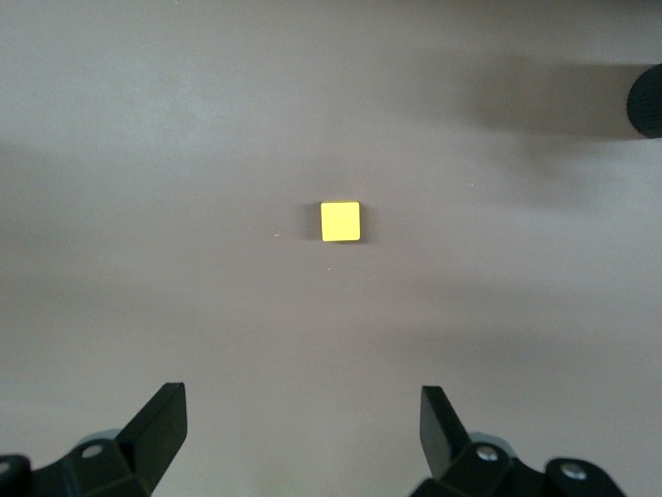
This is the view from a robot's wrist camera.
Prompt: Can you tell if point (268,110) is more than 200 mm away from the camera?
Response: Yes.

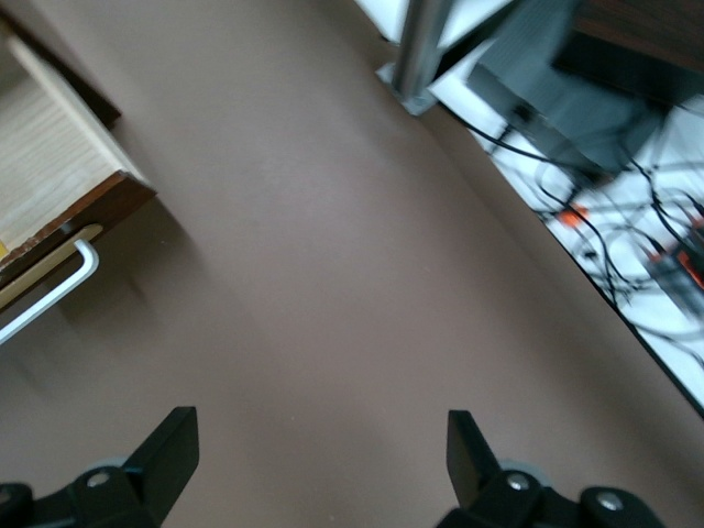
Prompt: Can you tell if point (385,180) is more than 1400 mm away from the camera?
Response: No.

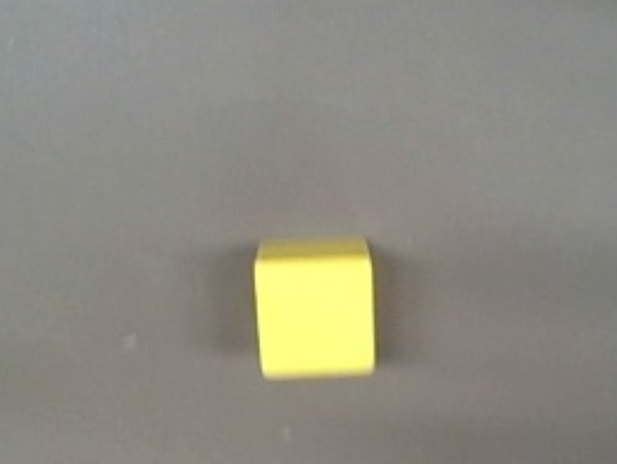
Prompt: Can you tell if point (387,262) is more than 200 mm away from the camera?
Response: Yes.

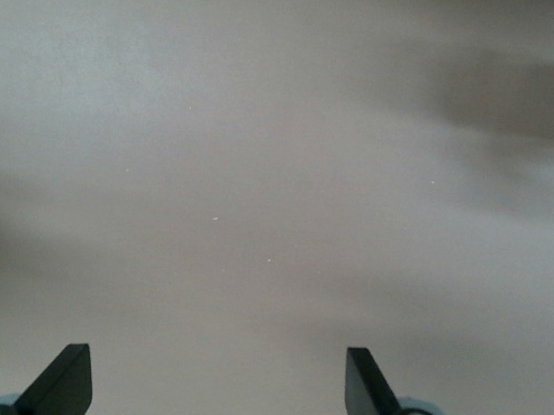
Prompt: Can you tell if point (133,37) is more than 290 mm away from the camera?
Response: Yes.

